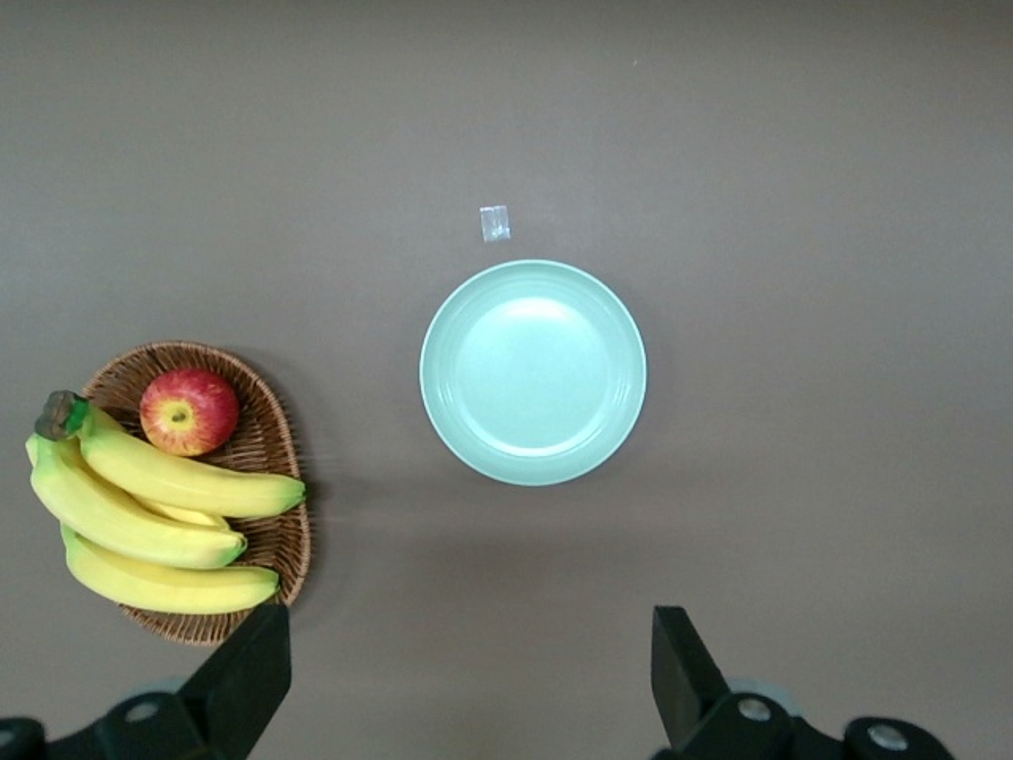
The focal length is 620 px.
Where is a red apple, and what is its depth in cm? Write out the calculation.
Pixel: (187, 404)
Edge pixels: (189, 369), (189, 455)
Size in pixels = 455 - 369 = 86 px
True size ≈ 7.0 cm
Depth = focal length · true size / size in pixels = 620 · 7.0 / 86 = 50.5 cm
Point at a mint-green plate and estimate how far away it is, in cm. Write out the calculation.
Pixel: (532, 368)
Edge pixels: (453, 293), (612, 452)
Size in pixels = √((612 - 453)² + (452 - 293)²) = 225 px
True size ≈ 19.7 cm
Depth = focal length · true size / size in pixels = 620 · 19.7 / 225 = 54.3 cm
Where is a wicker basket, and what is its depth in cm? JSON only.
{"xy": [261, 447], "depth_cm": 54.8}
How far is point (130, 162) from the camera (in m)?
0.552
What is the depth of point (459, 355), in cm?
55.4
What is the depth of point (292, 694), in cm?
59.2
